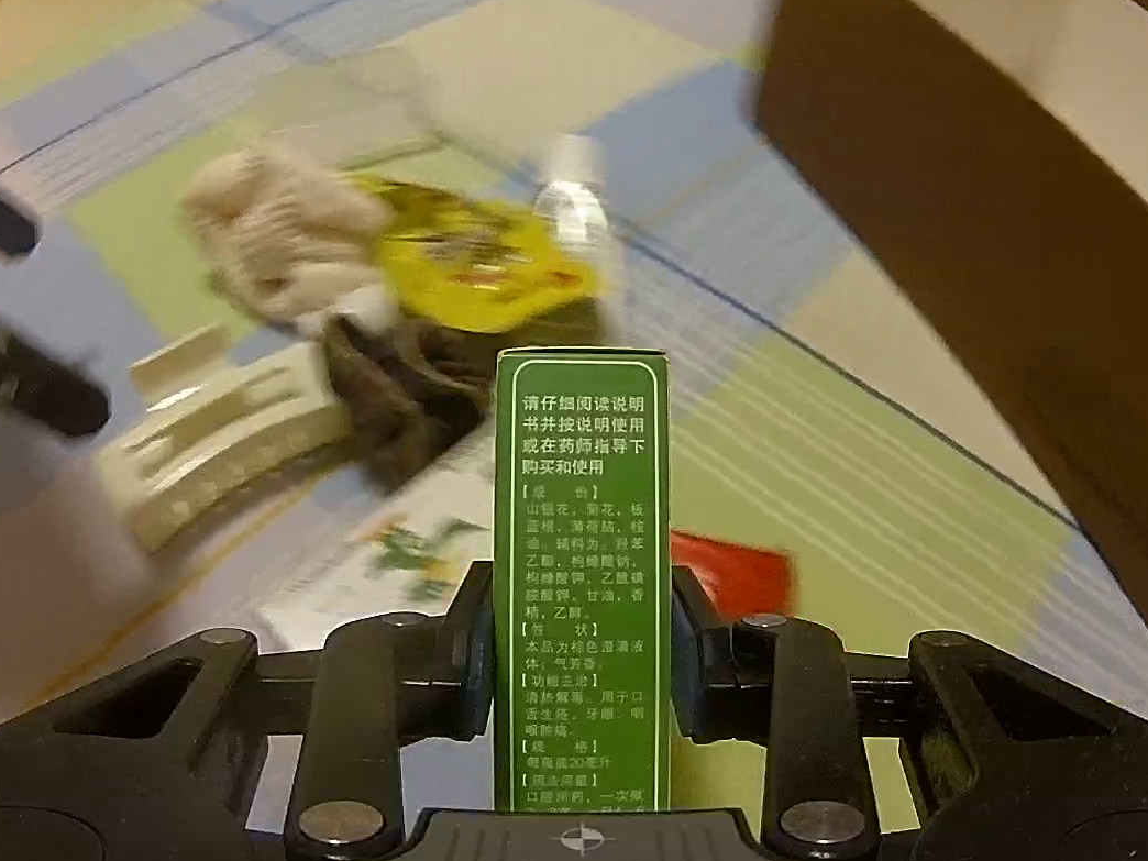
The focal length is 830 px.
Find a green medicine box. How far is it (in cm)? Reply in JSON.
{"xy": [580, 563], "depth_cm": 12.4}
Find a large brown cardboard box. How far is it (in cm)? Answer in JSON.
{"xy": [1077, 244], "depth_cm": 24.6}
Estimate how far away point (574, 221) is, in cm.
32.8
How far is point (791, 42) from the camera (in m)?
0.36
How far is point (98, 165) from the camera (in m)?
0.36
